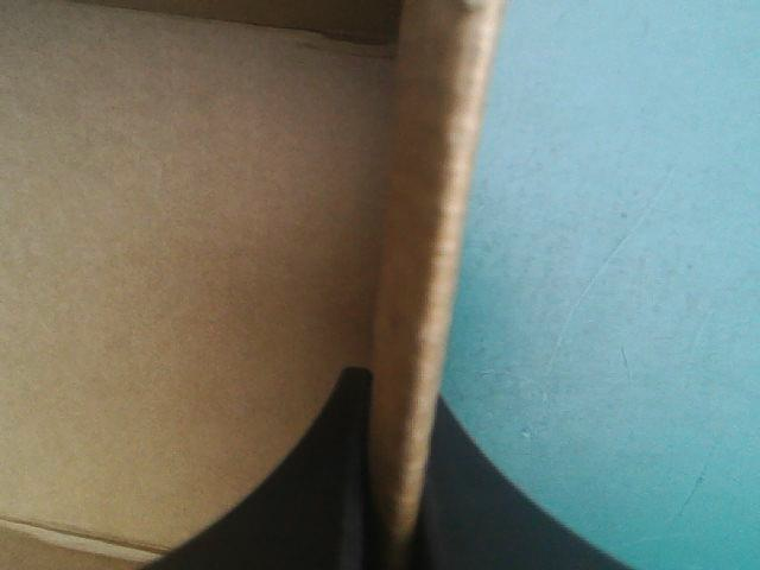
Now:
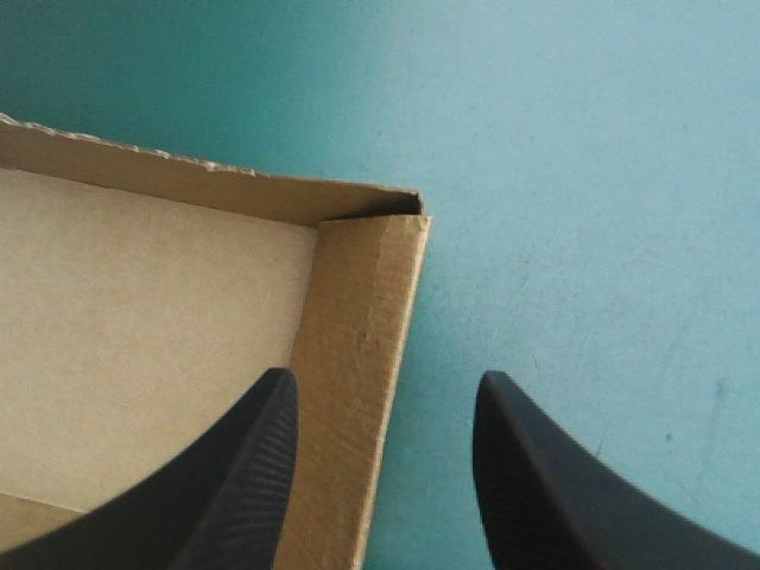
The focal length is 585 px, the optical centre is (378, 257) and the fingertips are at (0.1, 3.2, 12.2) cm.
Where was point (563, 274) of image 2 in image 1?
[675, 235]
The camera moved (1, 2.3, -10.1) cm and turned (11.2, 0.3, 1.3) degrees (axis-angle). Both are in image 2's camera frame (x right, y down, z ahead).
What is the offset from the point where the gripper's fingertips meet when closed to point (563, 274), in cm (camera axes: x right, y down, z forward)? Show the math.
Same point in image 1: (675, 235)
Lens distortion: small
Corrected for the turn = (675, 235) rotated by (-11.2, -0.3, -1.3) degrees = (675, 343)
Shift in x = 675 - 563 = 112 px
Pixels from centre = 675 - 378 = 297 px
Depth = (focal length * move right - pixels from centre * move ahead) / shift = (585 * 1 - 297 * (-10.1)) / 112 = (585 - (-2999.7)) / 112 = 3584.7 / 112 = 32.0 cm
Right of the camera = (x - centre x) * depth / focal length = (563 - 378) * 32.0 / 585 = 10.1 cm
Down from the camera = (y - centre y) * depth / focal length = (274 - 257) * 32.0 / 585 = 0.9 cm
Offset = (right, down, depth) - fingertips = (10.1, 0.9, 32.0) - (0.1, 3.2, 12.2) = (10.0, -2.3, 19.8) cm
Between the fingers? no
